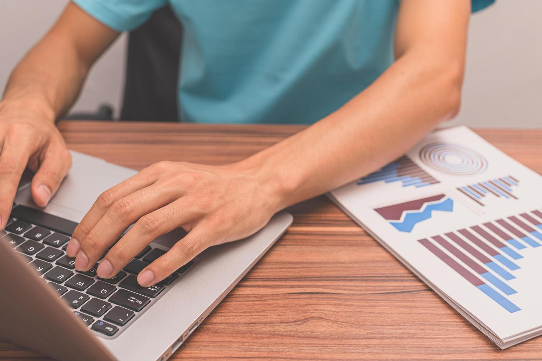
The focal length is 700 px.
> farther from camera: the black key at x=44, y=219 or the dark chair?
The dark chair
